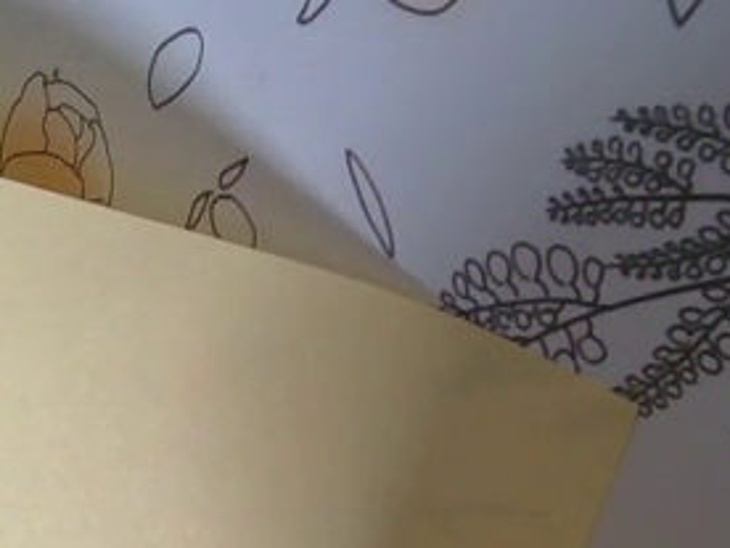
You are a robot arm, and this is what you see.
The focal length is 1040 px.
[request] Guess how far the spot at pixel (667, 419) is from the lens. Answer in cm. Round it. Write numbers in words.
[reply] seven centimetres
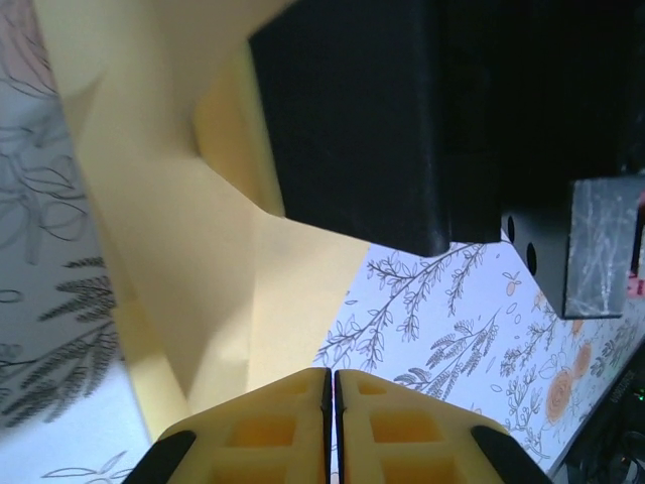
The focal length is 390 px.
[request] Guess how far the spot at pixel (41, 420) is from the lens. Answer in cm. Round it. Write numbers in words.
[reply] ten centimetres
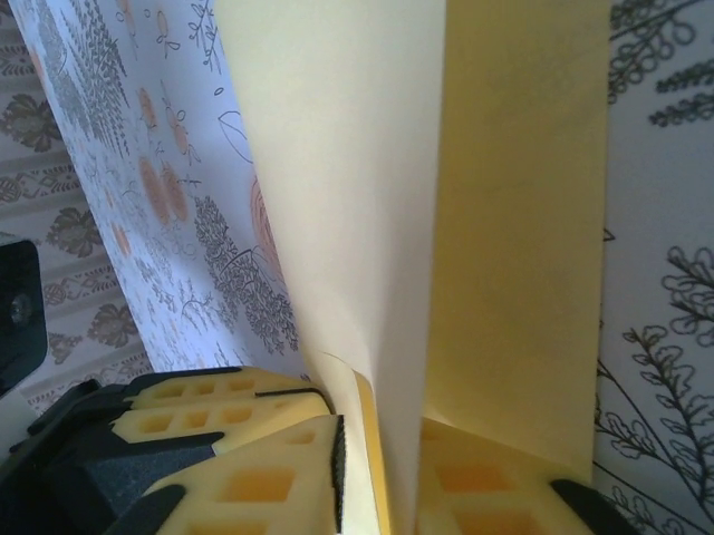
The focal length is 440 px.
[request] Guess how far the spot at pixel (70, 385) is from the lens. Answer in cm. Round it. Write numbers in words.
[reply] fifty-nine centimetres
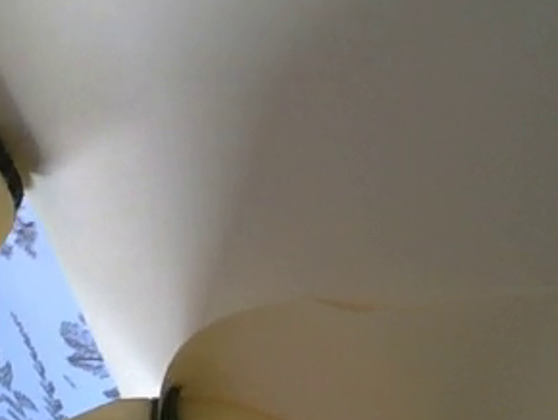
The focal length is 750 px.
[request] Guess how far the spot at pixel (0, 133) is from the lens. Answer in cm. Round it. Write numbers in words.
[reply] eleven centimetres
